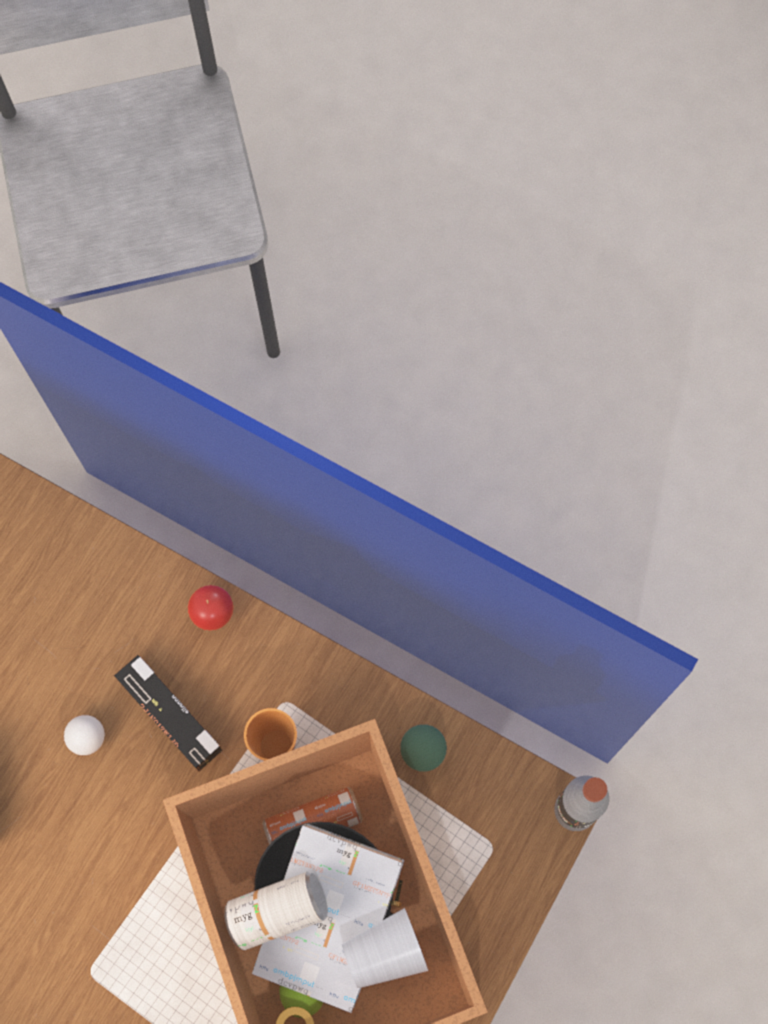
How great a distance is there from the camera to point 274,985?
2.05 metres

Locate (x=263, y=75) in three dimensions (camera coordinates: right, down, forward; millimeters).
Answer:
(-268, -969, 3304)

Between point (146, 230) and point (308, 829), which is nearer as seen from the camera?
point (308, 829)

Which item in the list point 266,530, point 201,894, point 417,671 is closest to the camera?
point 201,894

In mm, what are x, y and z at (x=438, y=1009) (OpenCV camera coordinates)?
(75, 683, 2042)

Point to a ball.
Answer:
(423, 747)

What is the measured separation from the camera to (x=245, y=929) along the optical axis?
6.299ft

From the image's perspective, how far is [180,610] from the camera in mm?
2223

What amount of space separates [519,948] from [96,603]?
0.79 metres

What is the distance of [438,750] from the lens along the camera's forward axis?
2.10 m

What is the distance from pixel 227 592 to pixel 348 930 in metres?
0.52

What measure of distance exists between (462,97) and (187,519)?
1.15 metres

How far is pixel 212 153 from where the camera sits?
2720 millimetres

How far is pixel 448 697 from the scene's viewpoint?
287.3cm

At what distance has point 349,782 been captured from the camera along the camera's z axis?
213.8 centimetres

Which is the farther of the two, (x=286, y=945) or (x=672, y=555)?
(x=672, y=555)

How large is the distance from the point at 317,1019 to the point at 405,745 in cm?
39.0

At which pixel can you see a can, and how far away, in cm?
(276, 910), 191.5 cm

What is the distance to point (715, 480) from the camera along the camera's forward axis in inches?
118.24
